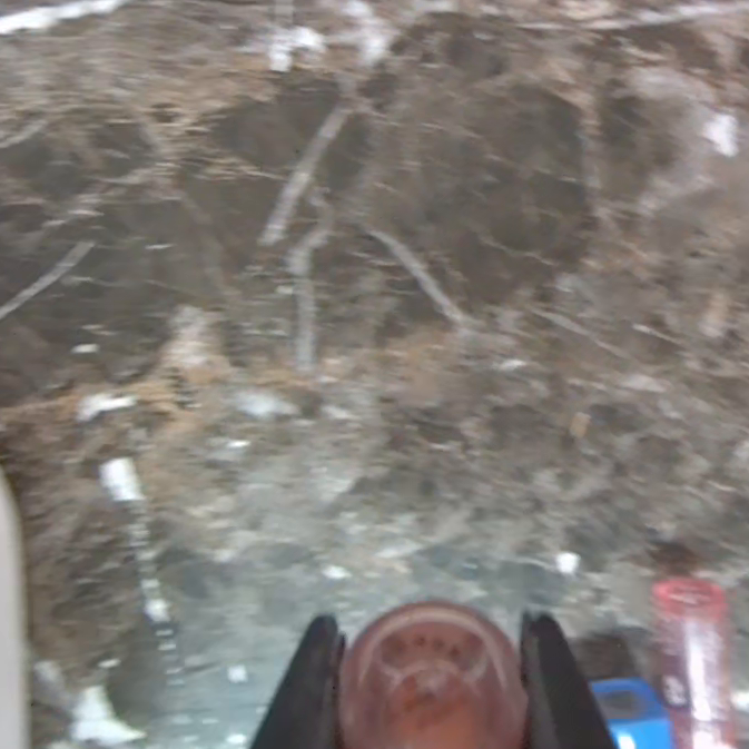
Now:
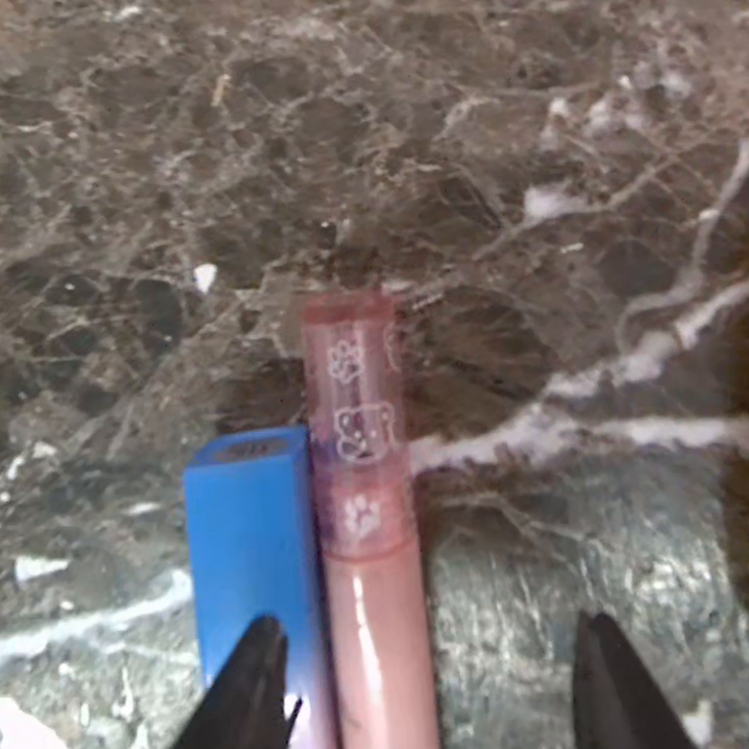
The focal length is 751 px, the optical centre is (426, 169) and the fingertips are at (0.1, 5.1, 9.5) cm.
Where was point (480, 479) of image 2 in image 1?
out of view
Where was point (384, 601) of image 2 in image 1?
out of view
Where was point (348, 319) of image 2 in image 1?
[704, 614]
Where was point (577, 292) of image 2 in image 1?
out of view
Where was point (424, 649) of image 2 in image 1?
out of view
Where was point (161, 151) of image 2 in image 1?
[537, 468]
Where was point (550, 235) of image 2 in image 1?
out of view
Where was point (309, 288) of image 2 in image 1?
[643, 575]
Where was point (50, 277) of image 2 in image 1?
[455, 558]
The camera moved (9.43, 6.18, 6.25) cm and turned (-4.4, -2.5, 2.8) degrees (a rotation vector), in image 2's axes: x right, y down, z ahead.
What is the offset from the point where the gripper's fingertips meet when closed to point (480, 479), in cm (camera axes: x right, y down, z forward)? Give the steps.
Match in image 1: out of view, so can't triangulate
Estimated depth ≈ 14.3 cm
Right of the camera ≈ 1.0 cm
Down from the camera ≈ 5.5 cm
From the fingertips = (right, down, depth) - fingertips = (1.0, 5.5, 14.3) - (0.1, 5.1, 9.5) = (0.9, 0.4, 4.8) cm
Between the fingers? no
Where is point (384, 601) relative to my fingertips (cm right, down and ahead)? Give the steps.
Match in image 1: out of view, so can't triangulate
Estimated depth ≈ 12.8 cm
Right of the camera ≈ -0.7 cm
Down from the camera ≈ 6.9 cm
From the fingertips = (right, down, depth) - fingertips = (-0.7, 6.9, 12.8) - (0.1, 5.1, 9.5) = (-0.8, 1.8, 3.3) cm
Between the fingers? no
